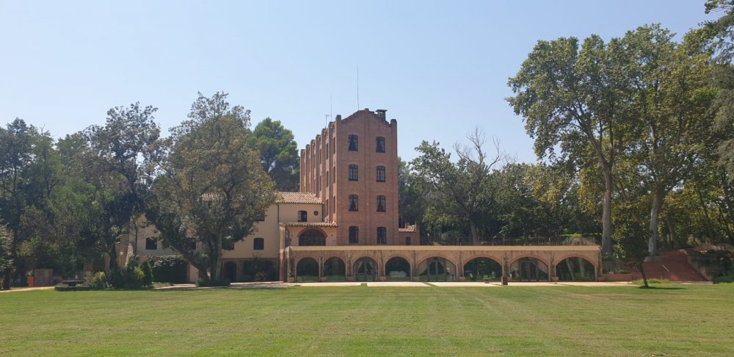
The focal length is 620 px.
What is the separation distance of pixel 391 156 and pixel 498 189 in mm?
12967

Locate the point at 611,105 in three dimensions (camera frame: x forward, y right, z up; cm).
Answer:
(4694, 1845, 552)

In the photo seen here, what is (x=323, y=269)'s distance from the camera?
1874 inches

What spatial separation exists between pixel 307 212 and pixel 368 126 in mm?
9902

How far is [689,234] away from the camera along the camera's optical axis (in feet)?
203

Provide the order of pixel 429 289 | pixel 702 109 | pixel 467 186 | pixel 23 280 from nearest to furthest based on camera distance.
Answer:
pixel 429 289, pixel 702 109, pixel 23 280, pixel 467 186

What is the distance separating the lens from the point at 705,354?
1301 centimetres

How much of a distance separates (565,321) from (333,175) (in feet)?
130

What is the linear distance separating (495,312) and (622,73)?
106 feet

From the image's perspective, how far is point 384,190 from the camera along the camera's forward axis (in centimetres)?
5616

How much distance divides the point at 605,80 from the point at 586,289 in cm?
1990

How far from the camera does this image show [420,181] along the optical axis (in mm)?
63938

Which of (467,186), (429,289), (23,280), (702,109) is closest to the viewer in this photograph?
(429,289)

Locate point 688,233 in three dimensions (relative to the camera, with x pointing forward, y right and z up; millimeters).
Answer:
(61281, 31703, -5471)

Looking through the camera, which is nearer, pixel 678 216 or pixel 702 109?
pixel 702 109

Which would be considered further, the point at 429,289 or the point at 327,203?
the point at 327,203

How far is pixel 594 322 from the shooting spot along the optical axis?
17859 mm

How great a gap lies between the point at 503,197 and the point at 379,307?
135ft

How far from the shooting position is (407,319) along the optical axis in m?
18.5

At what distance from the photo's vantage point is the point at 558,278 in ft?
156

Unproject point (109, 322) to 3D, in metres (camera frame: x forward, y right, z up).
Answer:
(17.73, -7.35, -4.10)

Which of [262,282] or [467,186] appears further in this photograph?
[467,186]

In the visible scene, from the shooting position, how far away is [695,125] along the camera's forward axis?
4547cm
